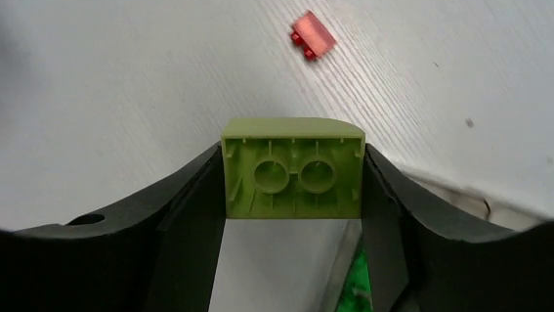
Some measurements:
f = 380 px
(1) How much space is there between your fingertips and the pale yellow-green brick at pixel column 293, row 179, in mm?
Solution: 17 millimeters.
